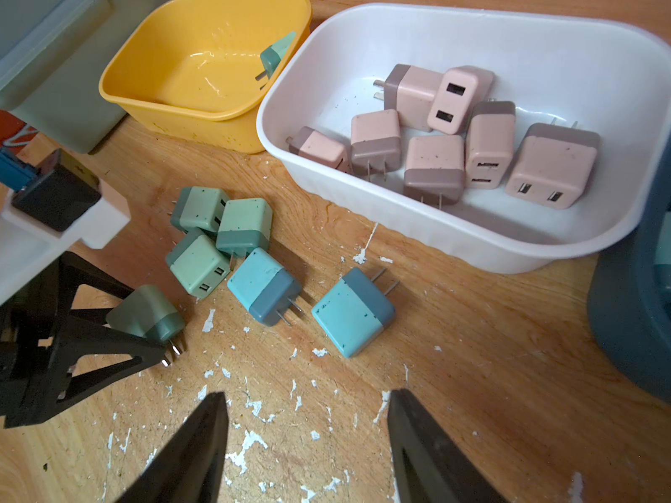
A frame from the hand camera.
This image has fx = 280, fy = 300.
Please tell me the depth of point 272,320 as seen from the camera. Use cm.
21.7cm
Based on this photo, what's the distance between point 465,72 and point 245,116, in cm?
17.5cm
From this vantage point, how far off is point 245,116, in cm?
24.0cm
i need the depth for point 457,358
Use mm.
197mm
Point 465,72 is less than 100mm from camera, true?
no
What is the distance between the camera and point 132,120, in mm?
370mm
